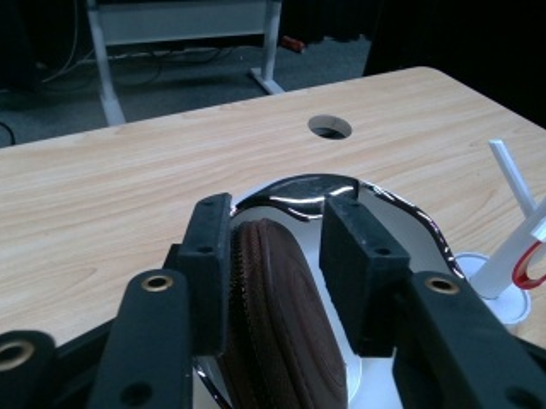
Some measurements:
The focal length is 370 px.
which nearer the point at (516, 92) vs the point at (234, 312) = The point at (234, 312).
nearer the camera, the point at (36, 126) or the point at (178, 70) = The point at (36, 126).
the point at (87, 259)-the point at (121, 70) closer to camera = The point at (87, 259).
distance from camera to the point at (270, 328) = 8.9 cm.
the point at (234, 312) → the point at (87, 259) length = 20.9 cm.
